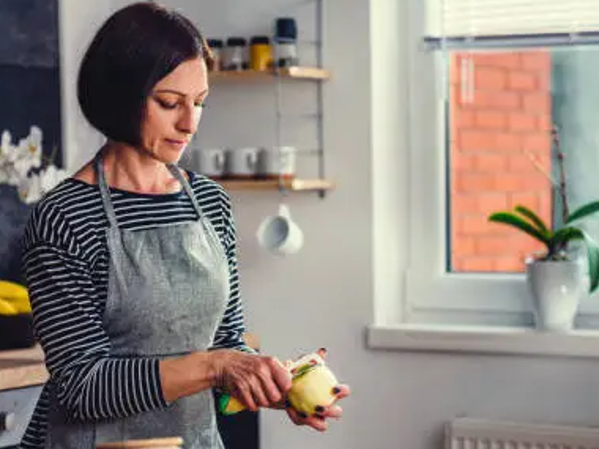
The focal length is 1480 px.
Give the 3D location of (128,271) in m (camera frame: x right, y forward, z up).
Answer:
(-0.29, 2.52, -0.08)

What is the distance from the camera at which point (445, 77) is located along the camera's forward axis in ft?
14.0

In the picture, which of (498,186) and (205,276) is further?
(498,186)

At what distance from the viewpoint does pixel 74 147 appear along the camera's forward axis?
14.5 feet

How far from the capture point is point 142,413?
2550 mm

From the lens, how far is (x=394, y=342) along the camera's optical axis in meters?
4.12

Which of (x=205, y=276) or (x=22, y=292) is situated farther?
(x=22, y=292)

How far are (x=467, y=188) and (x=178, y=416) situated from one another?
187cm

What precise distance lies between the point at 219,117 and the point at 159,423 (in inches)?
78.1

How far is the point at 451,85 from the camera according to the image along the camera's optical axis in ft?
14.0

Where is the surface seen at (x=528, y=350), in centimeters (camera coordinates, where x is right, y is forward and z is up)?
(61, 394, -34)

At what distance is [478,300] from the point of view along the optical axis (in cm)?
422

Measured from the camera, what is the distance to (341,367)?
13.9 feet

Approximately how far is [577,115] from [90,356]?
2.09 m

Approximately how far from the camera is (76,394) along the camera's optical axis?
2.39 meters

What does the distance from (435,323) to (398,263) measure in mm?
207

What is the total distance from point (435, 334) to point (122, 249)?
5.60 feet

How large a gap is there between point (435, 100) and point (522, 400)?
910 mm

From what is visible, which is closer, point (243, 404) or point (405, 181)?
point (243, 404)

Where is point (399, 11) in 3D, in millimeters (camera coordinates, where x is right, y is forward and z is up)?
(290, 4295, 617)

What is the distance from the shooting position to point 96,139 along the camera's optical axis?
4.50 m
